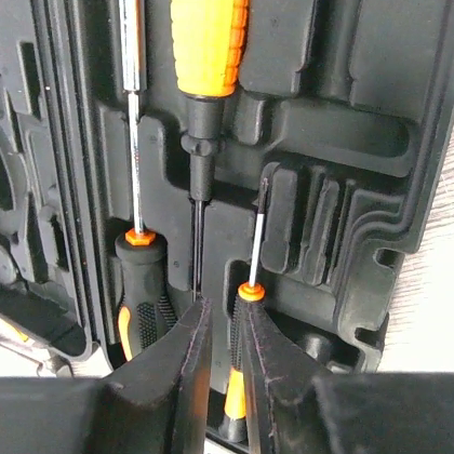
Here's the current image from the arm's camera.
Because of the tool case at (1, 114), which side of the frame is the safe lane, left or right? right
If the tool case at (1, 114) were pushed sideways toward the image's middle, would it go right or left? right
